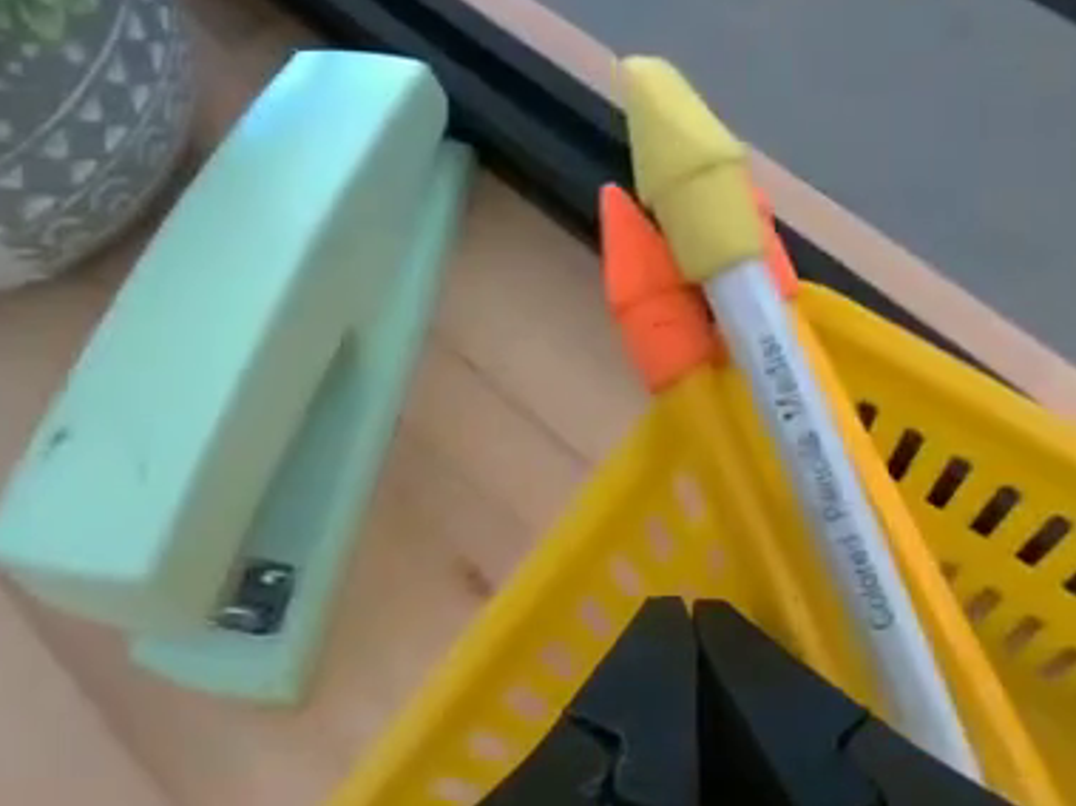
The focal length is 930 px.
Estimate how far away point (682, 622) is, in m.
0.098
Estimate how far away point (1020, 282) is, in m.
1.085
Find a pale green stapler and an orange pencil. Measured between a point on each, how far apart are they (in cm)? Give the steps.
Pale green stapler: pixel (234, 387), depth ≈ 13.3 cm
Orange pencil: pixel (640, 282), depth ≈ 10.8 cm
Offset in the image plane ≈ 5.9 cm
Depth offset = 13.3 - 10.8 = 2.5 cm
Total distance = √(offset in the image plane² + depth offset²) = √(5.9² + 2.5²) = 6.4 cm
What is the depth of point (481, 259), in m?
0.194
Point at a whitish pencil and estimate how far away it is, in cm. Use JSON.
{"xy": [824, 446], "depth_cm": 10.3}
